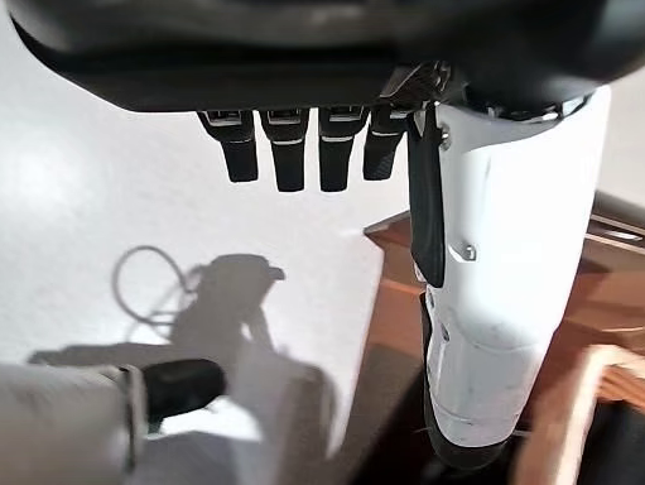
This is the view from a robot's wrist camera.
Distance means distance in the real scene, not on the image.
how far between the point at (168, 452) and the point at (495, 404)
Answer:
45.8 cm.
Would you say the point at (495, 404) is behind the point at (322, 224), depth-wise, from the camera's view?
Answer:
No.
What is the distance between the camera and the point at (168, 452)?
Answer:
44.9 cm.
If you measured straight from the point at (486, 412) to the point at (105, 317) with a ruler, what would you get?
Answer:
46.9 cm.
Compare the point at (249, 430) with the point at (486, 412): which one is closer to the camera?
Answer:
The point at (486, 412).
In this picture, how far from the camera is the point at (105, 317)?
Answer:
46.1 cm.
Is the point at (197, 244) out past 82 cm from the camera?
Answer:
No.
